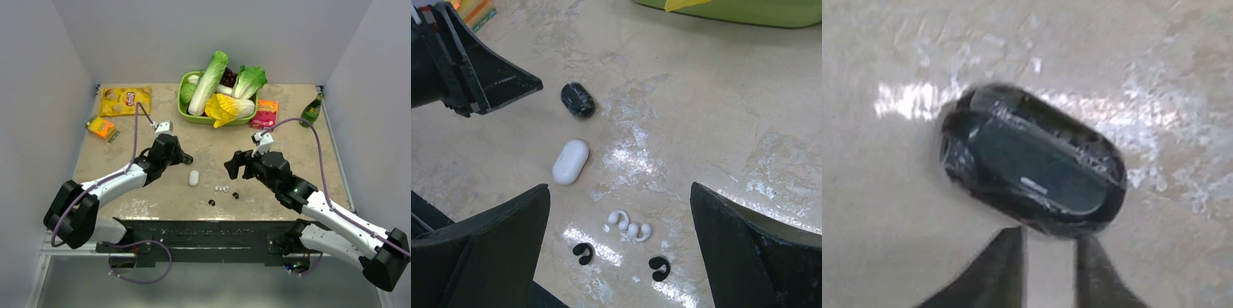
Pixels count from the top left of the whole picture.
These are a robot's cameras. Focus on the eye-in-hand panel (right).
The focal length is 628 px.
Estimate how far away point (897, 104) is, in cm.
21.1
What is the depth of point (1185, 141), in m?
0.247
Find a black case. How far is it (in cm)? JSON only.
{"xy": [1033, 159], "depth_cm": 20.1}
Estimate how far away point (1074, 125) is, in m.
0.210
